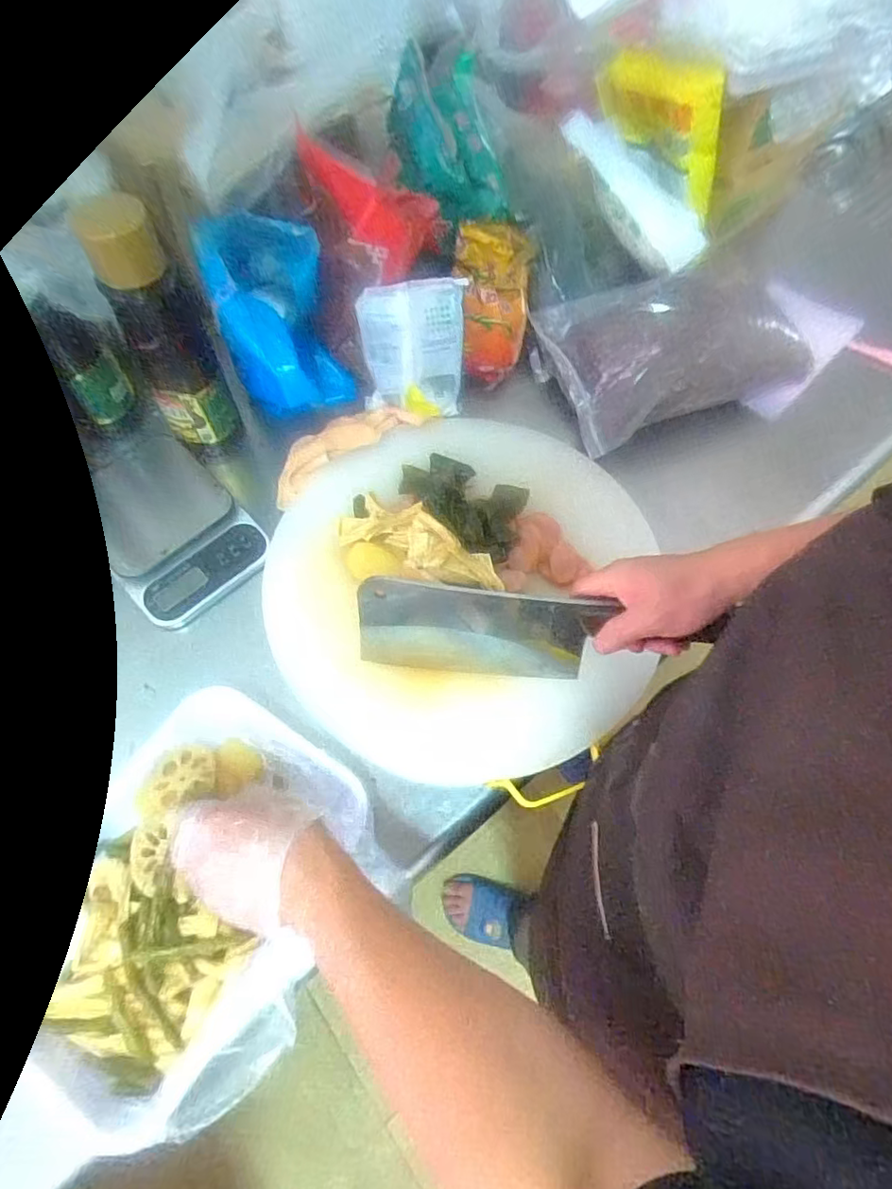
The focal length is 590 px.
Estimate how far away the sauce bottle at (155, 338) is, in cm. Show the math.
Edge pixels: (99, 194), (224, 450)
Physical size ≈ 28.5 cm
Apparent size = √((224 - 99)² + (450 - 194)²) = 285 px
Depth = focal length × physical size / apparent size = 590 × 28.5 / 285 = 59.0 cm
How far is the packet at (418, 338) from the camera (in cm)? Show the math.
Edge pixels: (410, 280), (411, 411)
Physical size ≈ 15.9 cm
Apparent size = √((411 - 410)² + (411 - 280)²) = 131 px
Depth = focal length × physical size / apparent size = 590 × 15.9 / 131 = 71.6 cm
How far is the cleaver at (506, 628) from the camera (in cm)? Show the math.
Edge pixels: (359, 590), (619, 614)
Physical size ≈ 23.6 cm
Apparent size = √((619 - 359)² + (614 - 590)²) = 261 px
Depth = focal length × physical size / apparent size = 590 × 23.6 / 261 = 53.3 cm
